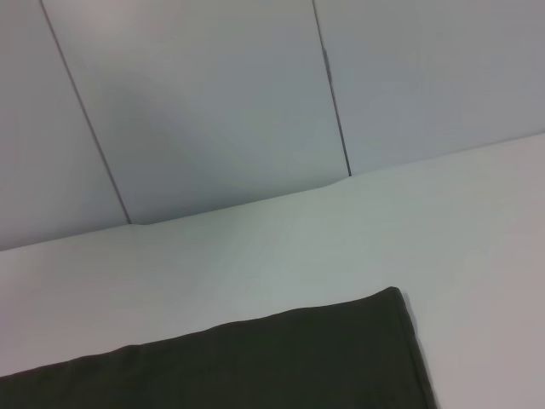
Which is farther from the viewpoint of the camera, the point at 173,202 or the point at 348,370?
the point at 173,202

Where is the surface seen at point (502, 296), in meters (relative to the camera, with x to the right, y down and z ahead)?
(0.203, 0.082, 0.469)

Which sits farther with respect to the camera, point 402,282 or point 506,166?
point 506,166

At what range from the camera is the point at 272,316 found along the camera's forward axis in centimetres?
53.3

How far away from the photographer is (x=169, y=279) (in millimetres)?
680

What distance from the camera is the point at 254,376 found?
1.490 ft

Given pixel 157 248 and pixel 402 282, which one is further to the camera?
pixel 157 248

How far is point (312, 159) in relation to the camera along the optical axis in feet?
2.798

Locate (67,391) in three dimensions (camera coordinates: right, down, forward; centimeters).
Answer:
(-20.4, 18.0, 50.7)

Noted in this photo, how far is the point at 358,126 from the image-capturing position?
2.717 ft

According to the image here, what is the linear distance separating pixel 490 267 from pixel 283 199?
0.393 m

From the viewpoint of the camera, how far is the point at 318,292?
55.4 centimetres

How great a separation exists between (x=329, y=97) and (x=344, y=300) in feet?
1.277

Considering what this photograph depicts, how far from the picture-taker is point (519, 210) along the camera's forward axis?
608 mm

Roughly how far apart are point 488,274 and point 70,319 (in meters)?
0.489

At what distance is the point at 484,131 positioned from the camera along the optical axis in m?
0.815

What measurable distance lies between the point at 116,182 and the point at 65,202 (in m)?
0.109
